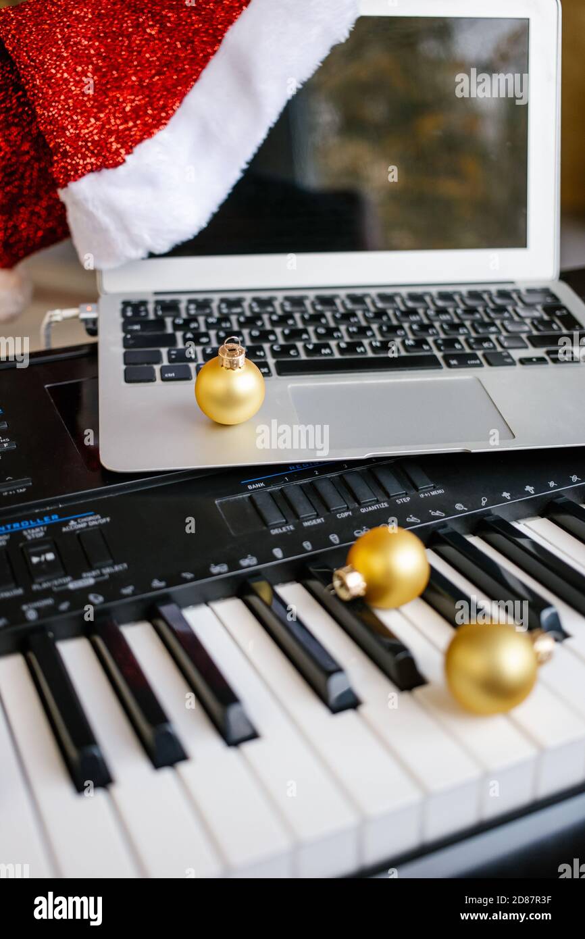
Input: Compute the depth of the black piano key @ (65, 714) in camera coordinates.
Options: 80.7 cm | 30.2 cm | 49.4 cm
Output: 49.4 cm
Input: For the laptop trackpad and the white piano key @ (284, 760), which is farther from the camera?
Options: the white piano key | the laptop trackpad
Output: the laptop trackpad
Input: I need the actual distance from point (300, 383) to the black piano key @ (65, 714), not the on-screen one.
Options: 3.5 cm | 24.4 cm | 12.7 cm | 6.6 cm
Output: 24.4 cm
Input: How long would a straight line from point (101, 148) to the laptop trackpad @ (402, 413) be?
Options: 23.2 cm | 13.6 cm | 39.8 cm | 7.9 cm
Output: 23.2 cm
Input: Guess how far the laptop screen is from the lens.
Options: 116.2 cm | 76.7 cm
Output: 76.7 cm
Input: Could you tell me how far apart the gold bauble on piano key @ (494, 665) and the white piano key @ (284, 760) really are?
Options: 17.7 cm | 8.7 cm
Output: 8.7 cm
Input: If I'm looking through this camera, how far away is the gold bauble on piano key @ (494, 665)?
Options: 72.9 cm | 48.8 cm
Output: 48.8 cm
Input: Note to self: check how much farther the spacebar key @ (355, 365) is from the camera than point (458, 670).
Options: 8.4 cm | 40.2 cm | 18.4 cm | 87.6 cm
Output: 18.4 cm
